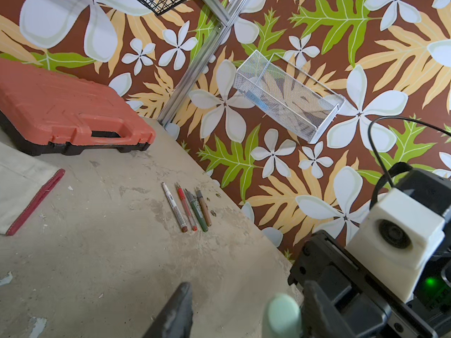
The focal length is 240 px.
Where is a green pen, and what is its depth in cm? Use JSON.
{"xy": [188, 195], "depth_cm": 57.4}
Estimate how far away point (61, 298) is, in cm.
25.7
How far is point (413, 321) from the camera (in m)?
0.16
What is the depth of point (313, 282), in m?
0.09
